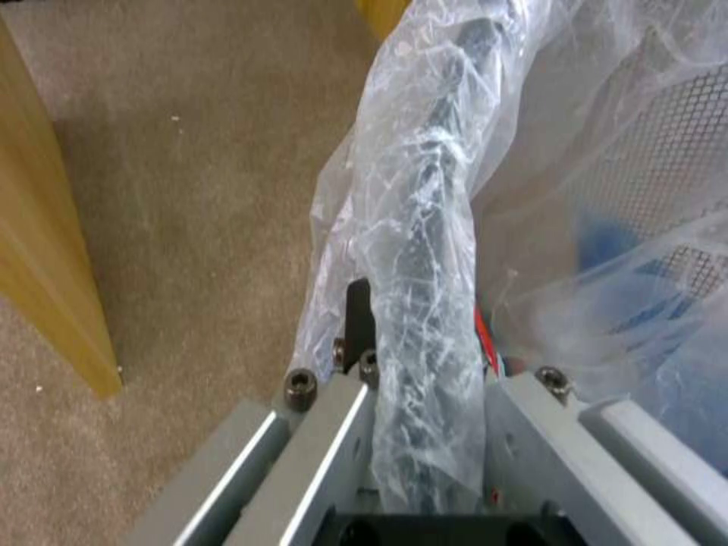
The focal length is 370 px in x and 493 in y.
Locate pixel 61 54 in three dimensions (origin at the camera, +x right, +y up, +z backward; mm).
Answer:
(-533, 292, -652)

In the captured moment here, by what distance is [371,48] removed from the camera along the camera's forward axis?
840mm

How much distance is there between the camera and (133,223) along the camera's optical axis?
0.549 m

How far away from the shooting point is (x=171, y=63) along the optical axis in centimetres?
69.7

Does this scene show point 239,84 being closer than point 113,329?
No

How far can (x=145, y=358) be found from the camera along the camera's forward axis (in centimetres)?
47.6

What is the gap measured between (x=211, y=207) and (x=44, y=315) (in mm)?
293

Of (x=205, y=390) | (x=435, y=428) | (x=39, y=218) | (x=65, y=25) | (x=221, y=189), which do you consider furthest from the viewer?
(x=65, y=25)

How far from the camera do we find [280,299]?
1.793 ft

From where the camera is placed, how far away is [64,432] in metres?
0.426

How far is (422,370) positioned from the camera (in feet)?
0.308

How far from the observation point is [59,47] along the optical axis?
658 mm

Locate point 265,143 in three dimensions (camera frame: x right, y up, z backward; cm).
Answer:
(-17.3, 17.6, -66.2)

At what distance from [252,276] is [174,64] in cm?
38.5

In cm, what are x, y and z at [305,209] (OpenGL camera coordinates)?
(-9.6, 8.2, -62.1)

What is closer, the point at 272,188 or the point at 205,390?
the point at 205,390

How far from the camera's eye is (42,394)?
437mm

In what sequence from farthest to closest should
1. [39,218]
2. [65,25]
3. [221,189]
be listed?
[65,25] → [221,189] → [39,218]

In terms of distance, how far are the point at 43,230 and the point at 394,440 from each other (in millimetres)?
408

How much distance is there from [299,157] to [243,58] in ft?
0.729

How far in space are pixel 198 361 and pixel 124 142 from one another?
324mm

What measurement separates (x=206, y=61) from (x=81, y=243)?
1.181 feet

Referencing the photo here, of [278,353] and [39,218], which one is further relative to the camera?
[278,353]
